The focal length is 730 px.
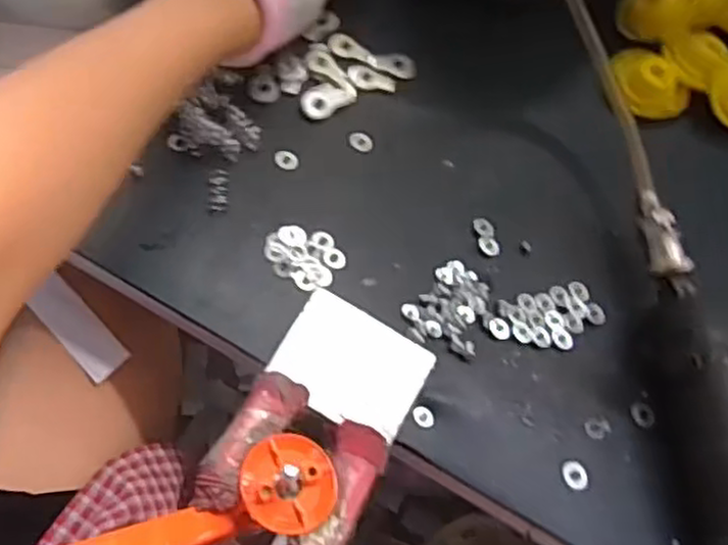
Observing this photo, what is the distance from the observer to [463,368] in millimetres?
418

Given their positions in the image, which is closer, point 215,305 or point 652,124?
point 215,305

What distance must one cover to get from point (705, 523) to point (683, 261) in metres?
0.14

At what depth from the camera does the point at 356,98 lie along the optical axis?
47.4 cm

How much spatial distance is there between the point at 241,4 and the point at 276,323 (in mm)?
177

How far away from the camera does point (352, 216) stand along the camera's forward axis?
445 millimetres

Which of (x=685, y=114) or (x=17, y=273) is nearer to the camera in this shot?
(x=17, y=273)

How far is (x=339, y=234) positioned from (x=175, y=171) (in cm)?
10.7

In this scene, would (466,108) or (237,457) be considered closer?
(237,457)

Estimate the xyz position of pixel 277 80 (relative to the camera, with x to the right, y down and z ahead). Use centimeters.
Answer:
(-5.8, -12.6, 46.3)

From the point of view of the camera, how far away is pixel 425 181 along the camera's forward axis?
463mm

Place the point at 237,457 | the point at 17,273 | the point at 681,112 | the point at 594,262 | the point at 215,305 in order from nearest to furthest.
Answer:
the point at 17,273 → the point at 237,457 → the point at 215,305 → the point at 594,262 → the point at 681,112

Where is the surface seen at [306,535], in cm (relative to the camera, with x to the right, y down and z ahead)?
(-2.9, 11.9, 33.7)

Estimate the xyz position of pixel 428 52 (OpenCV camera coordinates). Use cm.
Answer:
(3.9, -14.9, 49.7)

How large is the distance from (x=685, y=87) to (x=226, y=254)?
1.052 feet

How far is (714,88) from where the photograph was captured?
1.662 feet

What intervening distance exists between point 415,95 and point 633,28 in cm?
16.2

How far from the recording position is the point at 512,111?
49.2cm

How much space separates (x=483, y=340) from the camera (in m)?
0.43

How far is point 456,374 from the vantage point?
0.42 metres

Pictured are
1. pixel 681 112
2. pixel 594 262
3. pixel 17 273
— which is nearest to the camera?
pixel 17 273

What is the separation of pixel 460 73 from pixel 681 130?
15.3cm

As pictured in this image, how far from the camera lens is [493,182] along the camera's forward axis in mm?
469
